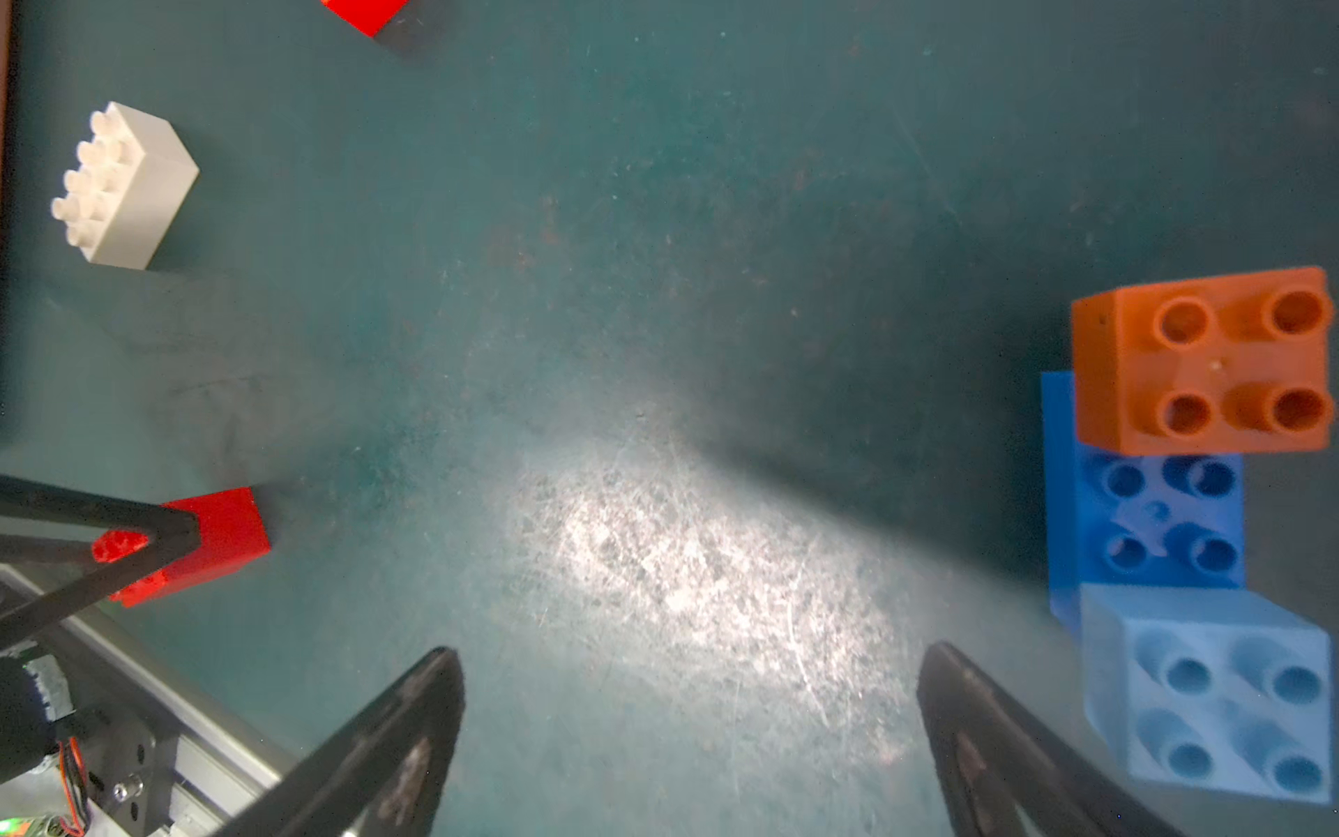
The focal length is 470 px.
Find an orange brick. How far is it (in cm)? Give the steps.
Pixel: (1203, 363)
Endpoints: (1200, 279), (1207, 454)
Span in pixels = √((1207 - 1200)² + (454 - 279)²) = 175 px
Actual span ≈ 3.2 cm
Depth = focal length × actual span / span in pixels = 470 × 3.2 / 175 = 8.6 cm
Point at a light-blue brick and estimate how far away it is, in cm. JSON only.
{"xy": [1217, 696], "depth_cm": 9.4}
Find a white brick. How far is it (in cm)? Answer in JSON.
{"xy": [127, 189], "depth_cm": 22.0}
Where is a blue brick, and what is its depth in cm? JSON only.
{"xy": [1151, 522], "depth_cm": 11.0}
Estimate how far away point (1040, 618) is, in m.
0.137
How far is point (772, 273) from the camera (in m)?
0.153
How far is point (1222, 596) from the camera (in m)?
0.104
